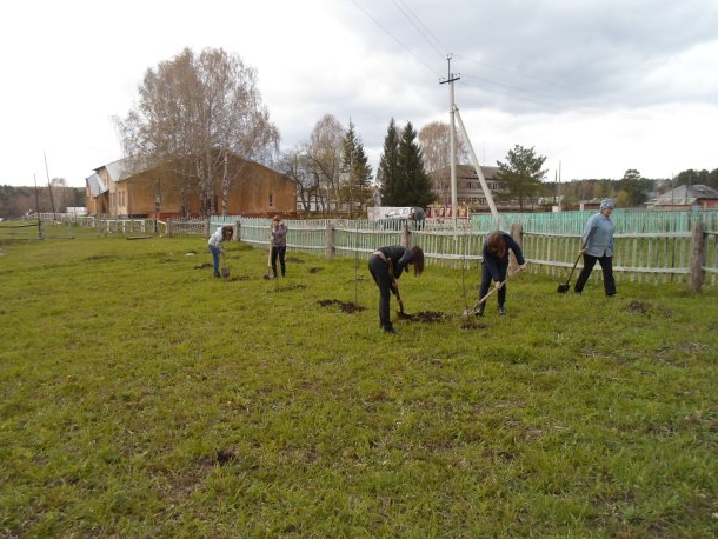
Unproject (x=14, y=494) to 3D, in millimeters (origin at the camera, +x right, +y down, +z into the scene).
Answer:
(-2208, 1446, 2965)

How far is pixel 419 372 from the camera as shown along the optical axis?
480 centimetres

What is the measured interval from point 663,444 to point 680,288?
235 inches

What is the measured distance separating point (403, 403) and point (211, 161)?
3267cm

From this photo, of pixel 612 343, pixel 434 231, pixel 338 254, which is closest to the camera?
pixel 612 343

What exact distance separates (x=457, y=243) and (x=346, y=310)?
507 cm

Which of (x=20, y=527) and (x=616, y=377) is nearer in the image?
(x=20, y=527)

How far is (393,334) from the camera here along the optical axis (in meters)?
6.09

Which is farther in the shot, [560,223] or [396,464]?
[560,223]

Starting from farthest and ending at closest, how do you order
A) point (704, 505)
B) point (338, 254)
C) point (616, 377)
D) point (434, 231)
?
point (338, 254) → point (434, 231) → point (616, 377) → point (704, 505)

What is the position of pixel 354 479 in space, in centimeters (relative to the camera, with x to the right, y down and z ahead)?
(-3, 140, 306)

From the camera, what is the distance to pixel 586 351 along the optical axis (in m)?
5.23

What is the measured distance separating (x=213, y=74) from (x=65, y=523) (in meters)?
34.8

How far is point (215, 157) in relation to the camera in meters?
34.5

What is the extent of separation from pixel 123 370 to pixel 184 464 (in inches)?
91.5

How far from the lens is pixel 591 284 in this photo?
8980 mm

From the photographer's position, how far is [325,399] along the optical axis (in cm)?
425

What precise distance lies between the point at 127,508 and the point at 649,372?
15.3 feet

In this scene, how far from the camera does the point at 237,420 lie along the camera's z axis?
389 centimetres

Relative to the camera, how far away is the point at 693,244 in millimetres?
7941

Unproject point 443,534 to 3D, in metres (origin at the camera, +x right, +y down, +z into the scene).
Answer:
(0.47, 1.47, 2.54)

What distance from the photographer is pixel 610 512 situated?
2636 mm

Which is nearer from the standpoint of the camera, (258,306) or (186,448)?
(186,448)
